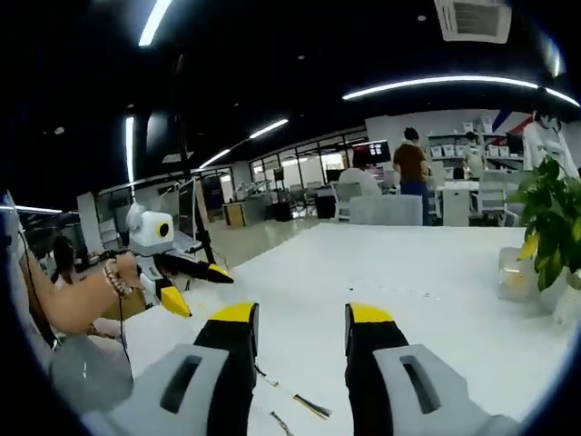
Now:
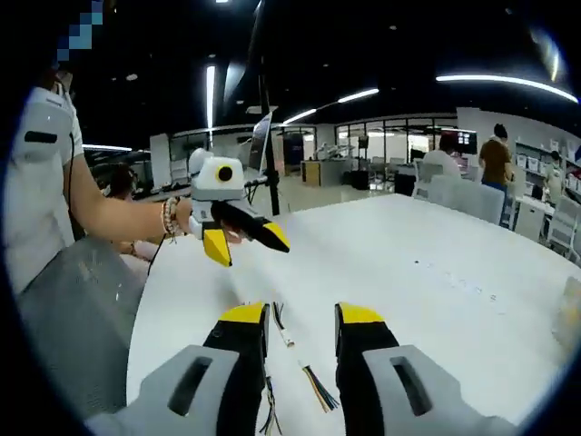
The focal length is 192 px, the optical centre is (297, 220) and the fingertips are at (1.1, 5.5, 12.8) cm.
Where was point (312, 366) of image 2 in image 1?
[300, 394]
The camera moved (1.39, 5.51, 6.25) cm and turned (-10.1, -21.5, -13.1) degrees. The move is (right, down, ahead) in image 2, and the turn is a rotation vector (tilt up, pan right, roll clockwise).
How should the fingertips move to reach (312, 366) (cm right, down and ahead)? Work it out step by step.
Match in image 1: (300, 394)
Lens distortion: too large to triangulate
Estimated depth ≈ 18.7 cm
Right of the camera ≈ 1.9 cm
Down from the camera ≈ 18.0 cm
From the fingertips = (right, down, depth) − fingertips = (1.9, 18.0, 18.7) − (1.1, 5.5, 12.8) = (0.8, 12.5, 5.9) cm
Between the fingers? no
